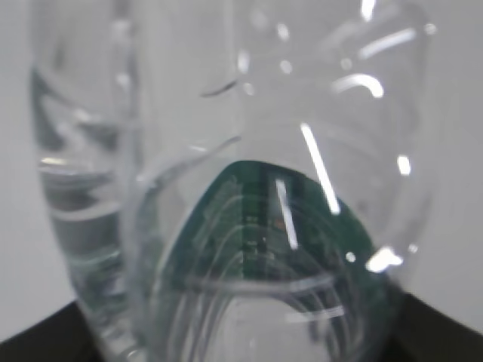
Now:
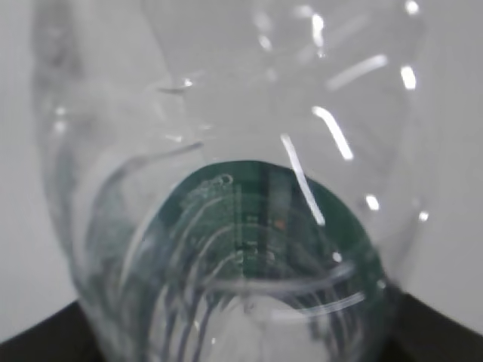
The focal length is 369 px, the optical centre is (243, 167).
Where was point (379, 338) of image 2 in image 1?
on the gripper
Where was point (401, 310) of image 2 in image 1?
on the gripper
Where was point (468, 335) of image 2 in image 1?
on the gripper
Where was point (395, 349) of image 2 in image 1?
on the gripper
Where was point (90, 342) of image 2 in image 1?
on the gripper
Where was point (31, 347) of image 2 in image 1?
on the gripper
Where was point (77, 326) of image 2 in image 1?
on the gripper
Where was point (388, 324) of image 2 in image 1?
on the gripper
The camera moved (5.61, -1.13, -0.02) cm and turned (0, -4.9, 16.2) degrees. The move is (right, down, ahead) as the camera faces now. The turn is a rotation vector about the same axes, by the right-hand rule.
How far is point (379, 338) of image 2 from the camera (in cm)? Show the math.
Match in image 1: it moves with the camera, so can't triangulate
Depth by eye ≈ 6.8 cm
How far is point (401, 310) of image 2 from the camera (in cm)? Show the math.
Match in image 1: it moves with the camera, so can't triangulate
Depth by eye ≈ 7.5 cm
